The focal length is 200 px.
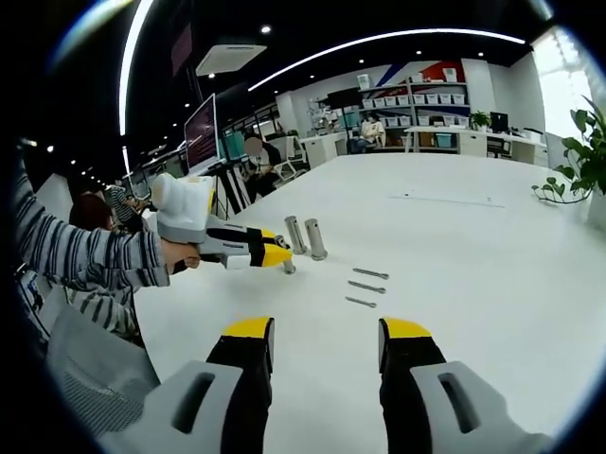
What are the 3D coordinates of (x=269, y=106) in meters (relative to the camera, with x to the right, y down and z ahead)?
(-1.439, -3.958, 5.341)

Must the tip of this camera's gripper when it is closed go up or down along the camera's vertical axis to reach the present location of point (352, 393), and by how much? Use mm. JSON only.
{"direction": "down", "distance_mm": 81}

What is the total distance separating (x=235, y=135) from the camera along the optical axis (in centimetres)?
157.8

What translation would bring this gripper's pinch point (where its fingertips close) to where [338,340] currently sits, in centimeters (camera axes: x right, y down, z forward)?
(2.1, 5.2, 6.2)

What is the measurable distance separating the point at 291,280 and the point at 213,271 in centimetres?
17.5

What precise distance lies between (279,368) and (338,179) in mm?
628

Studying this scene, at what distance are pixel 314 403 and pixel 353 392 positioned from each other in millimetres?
36

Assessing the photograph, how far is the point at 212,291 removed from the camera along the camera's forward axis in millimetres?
298

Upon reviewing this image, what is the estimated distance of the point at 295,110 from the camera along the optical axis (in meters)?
5.43

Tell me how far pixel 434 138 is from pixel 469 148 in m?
2.18

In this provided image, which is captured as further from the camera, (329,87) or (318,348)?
(329,87)

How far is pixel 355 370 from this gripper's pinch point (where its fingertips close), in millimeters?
80

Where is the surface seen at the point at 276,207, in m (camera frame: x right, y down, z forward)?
(-0.114, -0.070, 0.579)

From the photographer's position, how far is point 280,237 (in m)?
0.28

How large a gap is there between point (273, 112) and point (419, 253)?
257.98 inches

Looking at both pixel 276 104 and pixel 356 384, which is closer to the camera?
pixel 356 384

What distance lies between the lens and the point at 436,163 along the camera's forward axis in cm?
67.1

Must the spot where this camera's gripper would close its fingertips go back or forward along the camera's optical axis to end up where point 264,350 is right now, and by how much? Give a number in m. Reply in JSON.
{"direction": "back", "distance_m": 0.052}

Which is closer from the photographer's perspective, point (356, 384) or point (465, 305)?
point (356, 384)

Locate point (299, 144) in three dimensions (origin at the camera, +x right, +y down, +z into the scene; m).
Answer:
(-0.276, -1.587, 3.401)

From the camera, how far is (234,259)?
22.3cm

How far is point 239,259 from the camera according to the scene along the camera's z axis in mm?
226

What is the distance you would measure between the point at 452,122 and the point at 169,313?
5.18m

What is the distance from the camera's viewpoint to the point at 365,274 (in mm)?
265

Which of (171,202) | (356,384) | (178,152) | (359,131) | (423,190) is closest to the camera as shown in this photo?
(356,384)

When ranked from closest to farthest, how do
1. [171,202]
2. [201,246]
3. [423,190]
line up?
[171,202] < [201,246] < [423,190]

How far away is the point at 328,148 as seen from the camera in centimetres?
330.0
